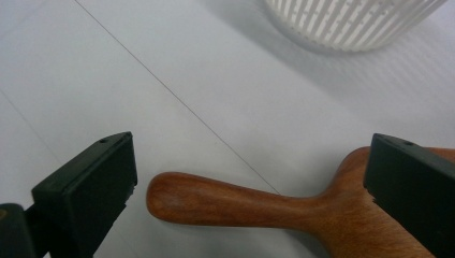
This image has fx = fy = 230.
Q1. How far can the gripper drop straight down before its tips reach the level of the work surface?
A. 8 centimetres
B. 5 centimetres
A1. B

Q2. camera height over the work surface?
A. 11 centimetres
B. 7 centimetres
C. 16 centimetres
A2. C

